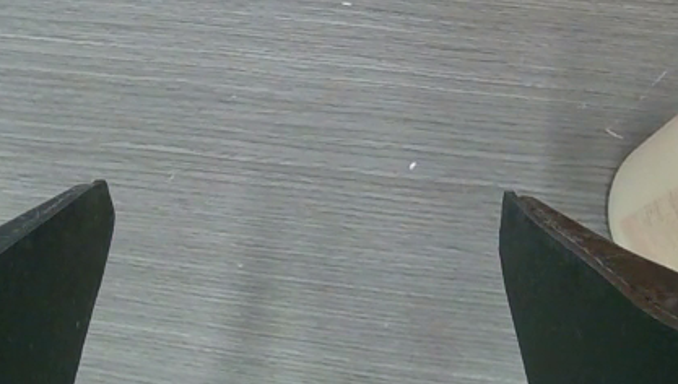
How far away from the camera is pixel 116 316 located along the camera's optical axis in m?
0.316

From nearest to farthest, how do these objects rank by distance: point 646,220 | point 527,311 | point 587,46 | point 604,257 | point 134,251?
point 604,257 < point 527,311 < point 646,220 < point 134,251 < point 587,46

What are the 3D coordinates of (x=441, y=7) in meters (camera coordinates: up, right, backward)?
(0.094, 0.052, -0.351)

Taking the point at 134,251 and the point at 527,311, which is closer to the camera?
the point at 527,311

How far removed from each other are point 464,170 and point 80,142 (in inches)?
7.27

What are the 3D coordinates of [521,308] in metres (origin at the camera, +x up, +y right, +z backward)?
(-0.022, 0.035, -0.139)

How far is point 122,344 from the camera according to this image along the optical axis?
12.33 inches

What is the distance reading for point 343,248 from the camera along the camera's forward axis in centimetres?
32.2

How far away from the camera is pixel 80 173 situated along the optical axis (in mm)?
333

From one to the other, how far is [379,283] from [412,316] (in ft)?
0.065

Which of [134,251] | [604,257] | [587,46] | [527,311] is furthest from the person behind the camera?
[587,46]

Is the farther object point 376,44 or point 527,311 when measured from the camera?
point 376,44

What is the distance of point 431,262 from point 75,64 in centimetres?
20.1

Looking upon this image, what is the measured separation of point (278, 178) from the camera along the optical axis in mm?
331

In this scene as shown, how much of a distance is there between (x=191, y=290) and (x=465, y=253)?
12.4cm

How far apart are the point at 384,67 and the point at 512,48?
0.211 feet

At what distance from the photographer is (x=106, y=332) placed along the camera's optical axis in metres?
0.315

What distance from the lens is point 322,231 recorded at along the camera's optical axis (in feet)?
1.063

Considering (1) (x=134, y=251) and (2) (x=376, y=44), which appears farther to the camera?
(2) (x=376, y=44)

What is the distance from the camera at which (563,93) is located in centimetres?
33.9

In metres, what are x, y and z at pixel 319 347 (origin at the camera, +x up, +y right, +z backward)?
(-0.067, -0.009, -0.312)

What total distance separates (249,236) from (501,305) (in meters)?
0.116

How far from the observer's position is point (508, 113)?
1.105ft
